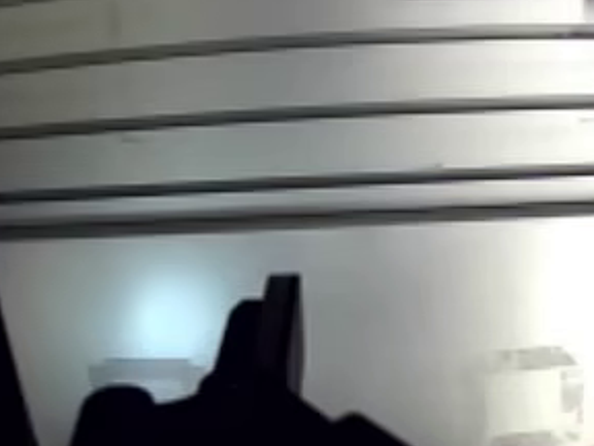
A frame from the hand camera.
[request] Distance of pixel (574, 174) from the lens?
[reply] Somewhere near 54.6 cm.
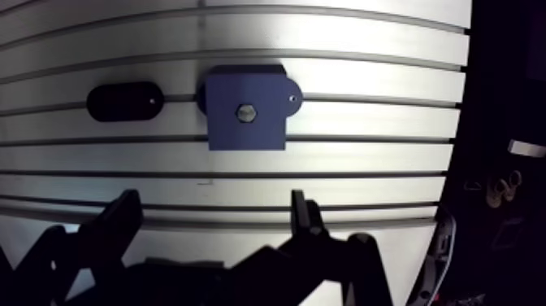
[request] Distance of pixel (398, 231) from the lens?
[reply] Somewhere near 42.0 cm.
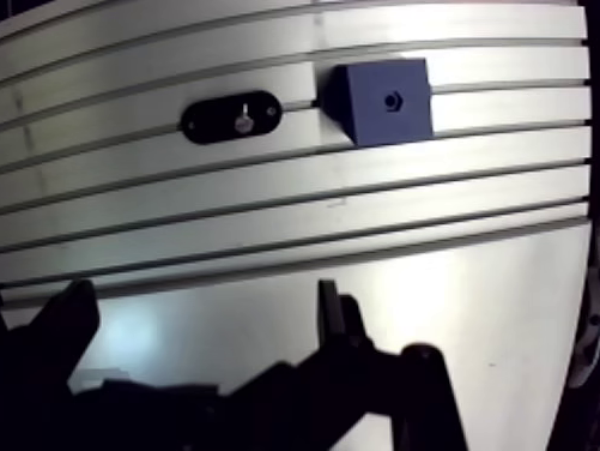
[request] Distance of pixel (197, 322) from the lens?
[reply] Somewhere near 53.1 cm.
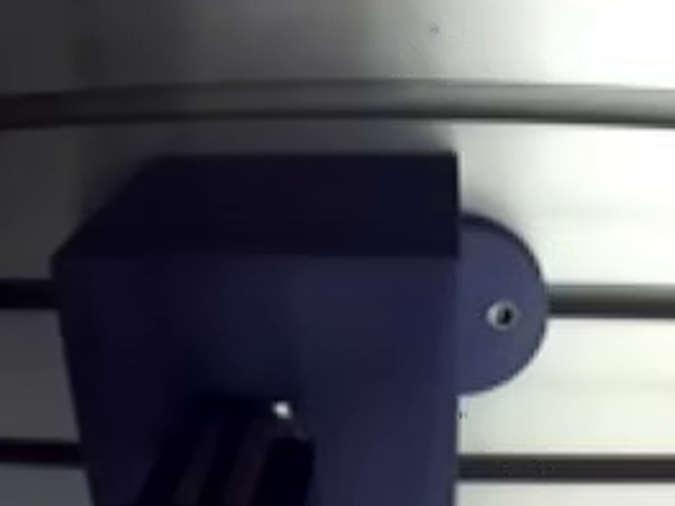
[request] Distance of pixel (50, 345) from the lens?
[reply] Somewhere near 26.3 cm.
